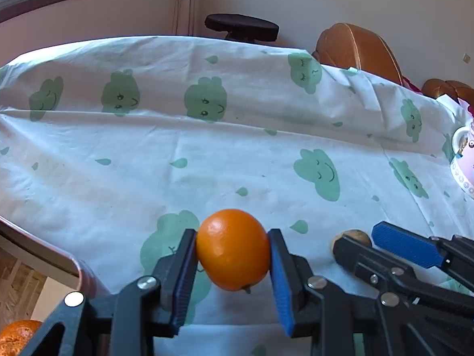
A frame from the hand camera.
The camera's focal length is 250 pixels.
Estimate the orange at (233, 246)'s real width, not how big it looks in the image. Answer: Best guess: 3.2 centimetres.
Which lies at the greater depth: the orange at (233, 246) or the stool at (242, 28)? Answer: The stool is deeper.
